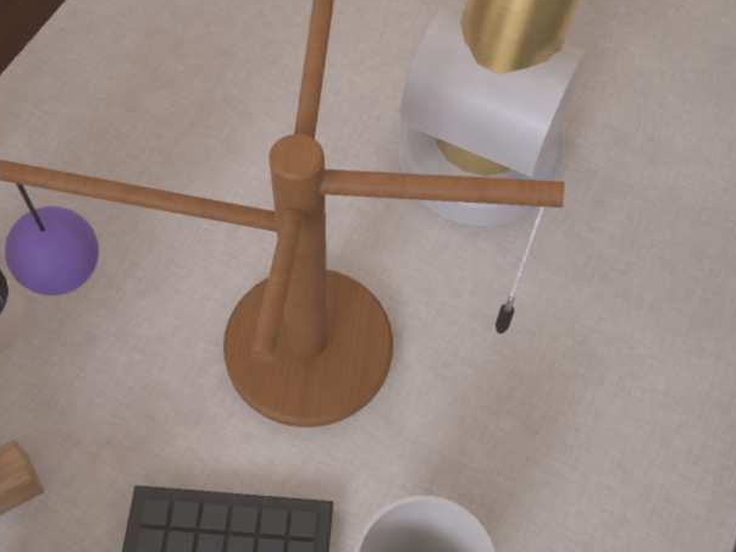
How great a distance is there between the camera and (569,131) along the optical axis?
0.807 m

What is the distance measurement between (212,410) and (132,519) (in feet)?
0.297

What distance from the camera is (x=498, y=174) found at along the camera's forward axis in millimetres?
744

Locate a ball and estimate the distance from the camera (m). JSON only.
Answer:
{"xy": [51, 250], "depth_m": 0.601}

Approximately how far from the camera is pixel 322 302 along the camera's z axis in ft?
2.057

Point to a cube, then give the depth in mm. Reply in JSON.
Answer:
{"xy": [6, 478], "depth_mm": 632}

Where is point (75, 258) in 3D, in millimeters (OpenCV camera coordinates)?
(-180, -11, 609)

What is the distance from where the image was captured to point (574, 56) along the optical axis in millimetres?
669

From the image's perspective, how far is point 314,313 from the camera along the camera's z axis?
0.631 m

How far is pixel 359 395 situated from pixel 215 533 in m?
0.131

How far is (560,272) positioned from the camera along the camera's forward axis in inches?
29.37

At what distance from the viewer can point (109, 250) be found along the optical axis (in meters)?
0.744

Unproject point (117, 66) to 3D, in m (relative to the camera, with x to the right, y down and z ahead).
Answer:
(-0.209, -0.175, 0.826)

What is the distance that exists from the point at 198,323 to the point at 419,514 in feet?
0.755

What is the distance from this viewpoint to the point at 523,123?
0.663m
